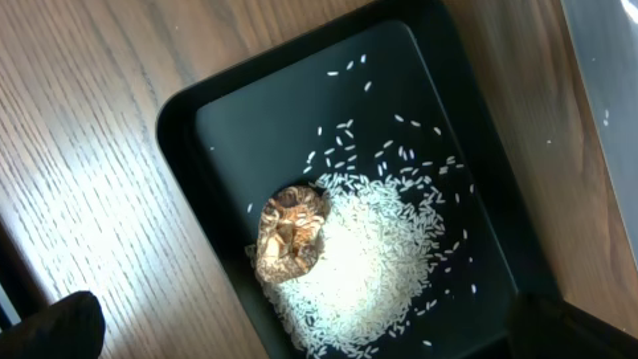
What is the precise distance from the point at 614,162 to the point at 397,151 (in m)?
0.165

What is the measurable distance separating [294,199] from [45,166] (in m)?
0.163

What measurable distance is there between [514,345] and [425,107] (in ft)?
0.720

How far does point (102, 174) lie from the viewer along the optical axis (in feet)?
0.910

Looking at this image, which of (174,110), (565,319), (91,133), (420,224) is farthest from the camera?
(420,224)

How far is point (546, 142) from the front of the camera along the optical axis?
0.318 m

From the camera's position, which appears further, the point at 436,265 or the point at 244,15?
the point at 436,265

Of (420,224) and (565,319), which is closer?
(565,319)

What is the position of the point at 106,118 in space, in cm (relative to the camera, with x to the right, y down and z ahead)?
(-13.8, -3.9, 27.2)

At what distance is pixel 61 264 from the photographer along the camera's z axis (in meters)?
0.283

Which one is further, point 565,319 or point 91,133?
point 91,133

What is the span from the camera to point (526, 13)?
11.87 inches

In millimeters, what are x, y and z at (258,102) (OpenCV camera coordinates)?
(-40, -51, 281)

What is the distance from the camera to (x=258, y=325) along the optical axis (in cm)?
29.4

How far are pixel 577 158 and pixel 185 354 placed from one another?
318 mm

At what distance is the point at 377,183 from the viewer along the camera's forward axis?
11.82 inches

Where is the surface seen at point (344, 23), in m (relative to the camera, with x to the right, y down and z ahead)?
(0.015, -0.094, 0.255)

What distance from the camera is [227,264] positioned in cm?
27.2

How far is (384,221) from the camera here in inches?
12.02

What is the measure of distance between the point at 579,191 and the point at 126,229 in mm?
328

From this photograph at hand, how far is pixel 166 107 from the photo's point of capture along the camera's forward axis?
0.238 m

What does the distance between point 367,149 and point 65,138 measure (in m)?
0.198

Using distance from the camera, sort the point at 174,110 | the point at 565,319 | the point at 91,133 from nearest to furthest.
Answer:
the point at 565,319, the point at 174,110, the point at 91,133
